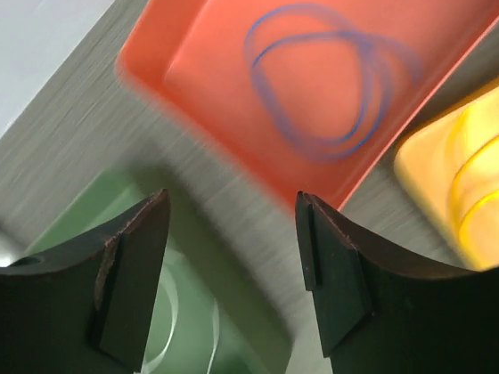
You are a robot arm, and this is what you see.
The green tray seen at <195, 282> lies to the gripper's left.
The yellow tray seen at <429, 160> lies to the gripper's right.
The estimated depth of the green tray seen at <195, 282> from the camera is 24.4 cm.
Measured from the camera, the yellow tray seen at <429, 160> is 23.4 cm away.
